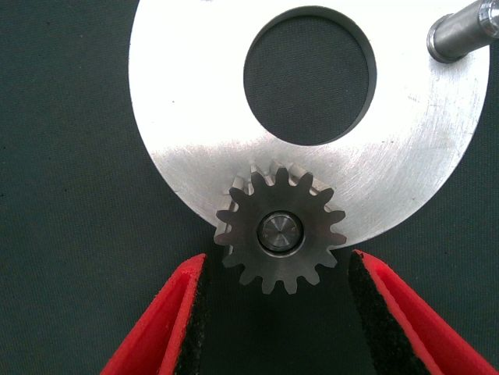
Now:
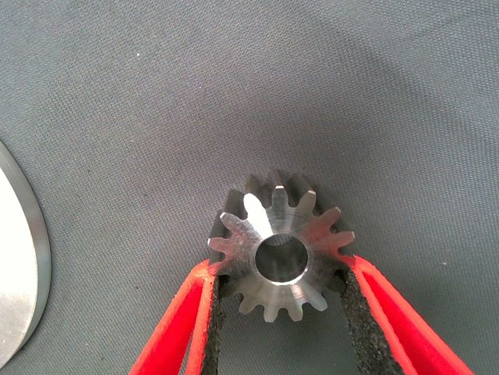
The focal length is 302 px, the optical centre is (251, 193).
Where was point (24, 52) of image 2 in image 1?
out of view
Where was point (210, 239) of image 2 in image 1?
moved
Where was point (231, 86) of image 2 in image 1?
out of view
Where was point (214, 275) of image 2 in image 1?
on the gripper
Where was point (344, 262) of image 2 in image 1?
on the gripper
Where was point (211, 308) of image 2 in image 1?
on the gripper
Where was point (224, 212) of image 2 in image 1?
moved
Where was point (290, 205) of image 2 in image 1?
moved
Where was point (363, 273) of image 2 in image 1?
on the gripper
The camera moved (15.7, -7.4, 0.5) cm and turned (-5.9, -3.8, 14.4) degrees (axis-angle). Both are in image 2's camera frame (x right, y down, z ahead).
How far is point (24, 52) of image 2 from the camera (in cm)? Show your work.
Match in image 1: out of view, so can't triangulate
Depth ≈ 9.1 cm
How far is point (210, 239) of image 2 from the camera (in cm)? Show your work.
Match in image 1: it moved, so can't triangulate
Depth ≈ 8.2 cm
